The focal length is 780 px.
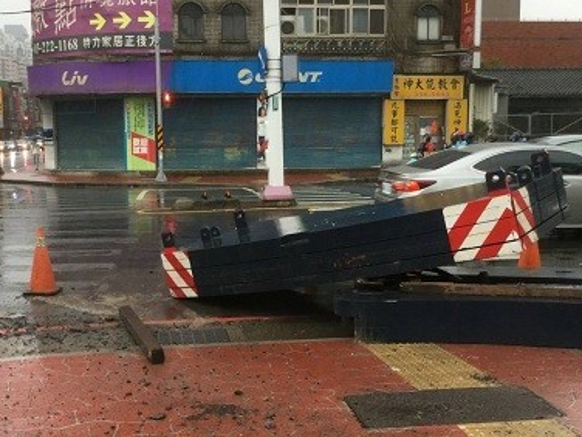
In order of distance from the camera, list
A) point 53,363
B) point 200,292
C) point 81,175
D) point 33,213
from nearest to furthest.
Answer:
1. point 53,363
2. point 200,292
3. point 33,213
4. point 81,175

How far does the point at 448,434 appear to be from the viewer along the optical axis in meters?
4.52

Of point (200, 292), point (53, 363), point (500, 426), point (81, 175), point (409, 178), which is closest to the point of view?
point (500, 426)

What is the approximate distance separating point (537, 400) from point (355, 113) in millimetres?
27737

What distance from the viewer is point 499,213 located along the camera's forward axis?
19.2ft

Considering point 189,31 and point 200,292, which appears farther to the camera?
point 189,31

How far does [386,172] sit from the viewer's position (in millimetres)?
12398

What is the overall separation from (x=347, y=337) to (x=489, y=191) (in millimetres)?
1792

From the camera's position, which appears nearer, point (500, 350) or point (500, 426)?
point (500, 426)

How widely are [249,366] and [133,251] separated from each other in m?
6.47

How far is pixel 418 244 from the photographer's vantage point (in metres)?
6.03

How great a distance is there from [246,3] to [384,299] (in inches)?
1041

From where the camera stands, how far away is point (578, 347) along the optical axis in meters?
6.18

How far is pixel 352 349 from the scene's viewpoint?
247 inches

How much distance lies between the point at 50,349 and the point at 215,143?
25.5 meters

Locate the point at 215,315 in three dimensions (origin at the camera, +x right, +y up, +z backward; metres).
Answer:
(-0.75, -0.97, -7.77)

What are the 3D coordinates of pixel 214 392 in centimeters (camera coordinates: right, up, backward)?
(-52, -119, -528)

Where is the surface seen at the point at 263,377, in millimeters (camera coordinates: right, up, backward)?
(-198, -1155, -5634)

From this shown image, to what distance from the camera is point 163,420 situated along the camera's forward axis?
4.76 metres

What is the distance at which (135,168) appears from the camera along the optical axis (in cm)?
3137

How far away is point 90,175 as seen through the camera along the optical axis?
3068 centimetres

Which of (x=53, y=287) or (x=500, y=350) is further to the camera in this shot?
(x=53, y=287)

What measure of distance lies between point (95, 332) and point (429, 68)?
1077 inches
